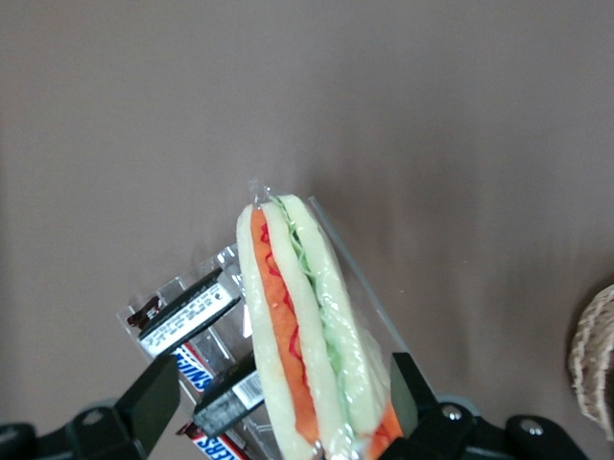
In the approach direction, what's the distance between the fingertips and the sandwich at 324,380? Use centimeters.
About 0.7 centimeters along the axis.
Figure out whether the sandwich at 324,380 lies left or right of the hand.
For the sandwich at 324,380, it's right.
